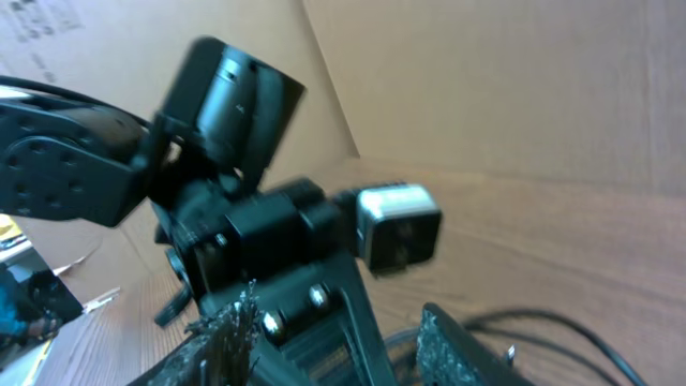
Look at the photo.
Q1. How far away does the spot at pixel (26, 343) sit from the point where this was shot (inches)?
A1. 107.5 in.

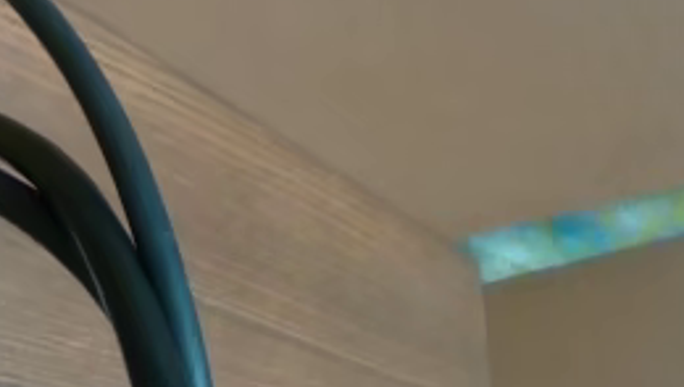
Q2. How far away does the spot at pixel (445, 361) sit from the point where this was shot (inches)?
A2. 33.8 in.

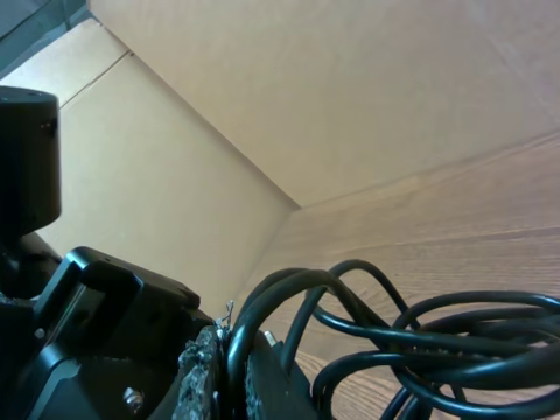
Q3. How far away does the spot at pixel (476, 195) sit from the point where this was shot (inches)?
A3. 21.8 in.

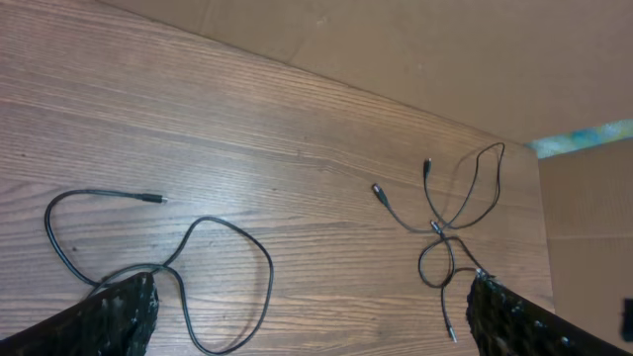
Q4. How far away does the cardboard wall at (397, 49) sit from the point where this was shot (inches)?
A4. 19.9 in.

